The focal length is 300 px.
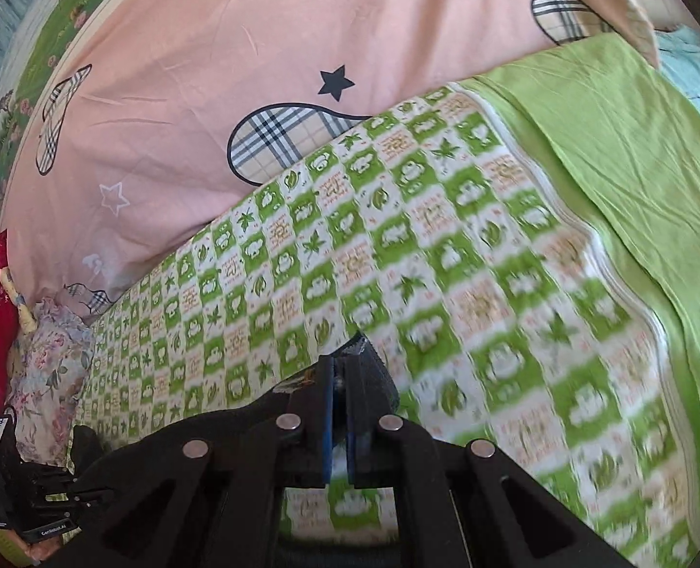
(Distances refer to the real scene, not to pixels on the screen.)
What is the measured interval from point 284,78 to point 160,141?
184mm

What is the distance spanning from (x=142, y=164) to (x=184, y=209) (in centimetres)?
9.9

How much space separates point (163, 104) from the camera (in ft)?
0.908

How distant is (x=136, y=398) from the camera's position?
1.175ft

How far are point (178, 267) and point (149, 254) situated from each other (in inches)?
3.41

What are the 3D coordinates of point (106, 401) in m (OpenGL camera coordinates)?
(-0.460, -0.225, -0.392)

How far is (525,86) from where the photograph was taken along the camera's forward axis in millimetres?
234

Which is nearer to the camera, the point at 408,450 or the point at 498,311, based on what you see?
the point at 408,450

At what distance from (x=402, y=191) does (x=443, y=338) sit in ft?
0.478

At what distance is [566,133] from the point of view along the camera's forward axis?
0.201 metres

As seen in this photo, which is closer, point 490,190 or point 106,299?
point 490,190

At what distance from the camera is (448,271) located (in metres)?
0.221

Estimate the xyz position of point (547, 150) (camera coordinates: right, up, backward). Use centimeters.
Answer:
(18.1, 12.1, -20.8)

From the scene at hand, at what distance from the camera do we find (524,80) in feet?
0.784

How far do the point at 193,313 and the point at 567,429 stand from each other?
0.417m

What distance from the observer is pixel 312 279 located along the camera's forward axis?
29.0 cm

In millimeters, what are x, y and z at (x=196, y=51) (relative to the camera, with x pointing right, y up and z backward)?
(-182, 287, -245)

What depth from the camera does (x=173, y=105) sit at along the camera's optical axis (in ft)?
0.928

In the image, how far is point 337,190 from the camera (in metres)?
0.309

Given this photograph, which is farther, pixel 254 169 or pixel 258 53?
pixel 254 169

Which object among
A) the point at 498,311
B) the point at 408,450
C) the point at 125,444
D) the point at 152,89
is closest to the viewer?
the point at 408,450

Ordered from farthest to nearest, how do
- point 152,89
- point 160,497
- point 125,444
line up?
1. point 125,444
2. point 152,89
3. point 160,497

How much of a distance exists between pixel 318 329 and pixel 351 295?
43 mm
